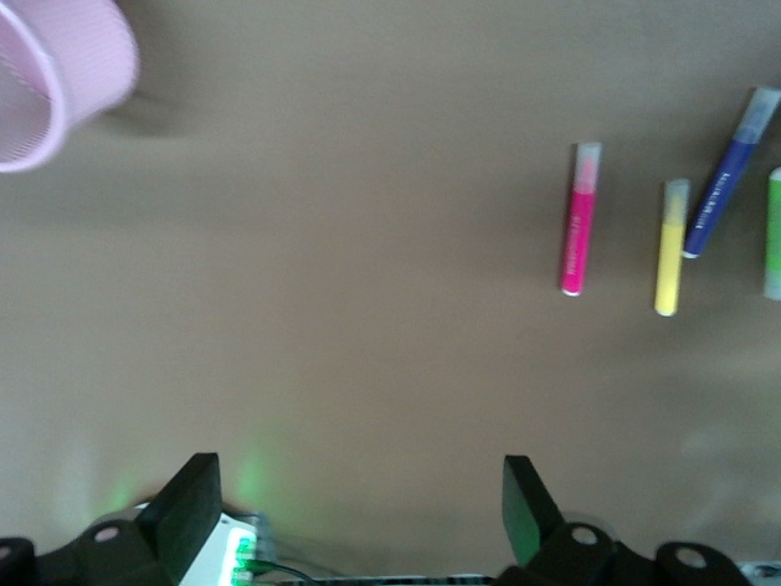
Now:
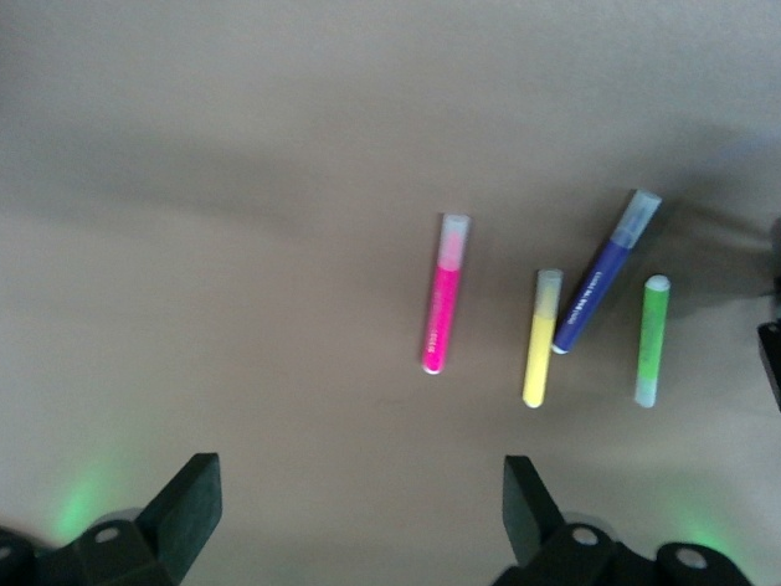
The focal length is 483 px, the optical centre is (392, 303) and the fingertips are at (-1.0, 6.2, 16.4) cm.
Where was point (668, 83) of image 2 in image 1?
out of view
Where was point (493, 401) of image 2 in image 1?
[626, 316]
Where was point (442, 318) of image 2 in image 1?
[579, 240]
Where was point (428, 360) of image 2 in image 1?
[568, 283]
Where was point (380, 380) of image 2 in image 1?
[523, 310]
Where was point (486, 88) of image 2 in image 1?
[611, 22]
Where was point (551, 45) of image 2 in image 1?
out of view
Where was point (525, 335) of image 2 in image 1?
[656, 246]
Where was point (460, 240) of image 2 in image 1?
[594, 164]
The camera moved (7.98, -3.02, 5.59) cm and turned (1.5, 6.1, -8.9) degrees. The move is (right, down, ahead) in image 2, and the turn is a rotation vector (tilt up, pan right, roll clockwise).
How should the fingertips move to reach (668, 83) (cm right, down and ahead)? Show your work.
Same point in image 1: out of view, so can't triangulate
Depth by eye ≈ 26.5 cm
Right of the camera ≈ 15.4 cm
Down from the camera ≈ -12.2 cm
From the fingertips = (right, down, depth) − fingertips = (15.4, -12.2, 26.5) − (-1.0, 6.2, 16.4) = (16.4, -18.4, 10.1) cm
Would the fingertips close on that exact spot? no
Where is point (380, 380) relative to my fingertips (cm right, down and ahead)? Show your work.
Same point in image 1: (523, 310)
Lens distortion: small
Without the rotation = (523, 310) rotated by (-1.5, -6.1, 8.9) degrees = (466, 338)
Disparity in x = 466 − 380 = 86 px
Pixels from centre = 466 − 392 = 74 px
Depth = (focal length × move right − pixels from centre × move ahead) / disparity = (483 × 7.98 − 74 × 5.59) / 86 = (3854.34 − 413.66) / 86 = 3440.68 / 86 = 40.0 cm
Right of the camera = (x − centre x) × depth / focal length = (380 − 392) × 40.0 / 483 = -1.0 cm
Down from the camera = (y − centre y) × depth / focal length = (380 − 303) × 40.0 / 483 = 6.4 cm
From the fingertips = (right, down, depth) − fingertips = (-1.0, 6.4, 40.0) − (-1.0, 6.2, 16.4) = (0.0, 0.2, 23.6) cm
Would the fingertips close on that exact spot? no
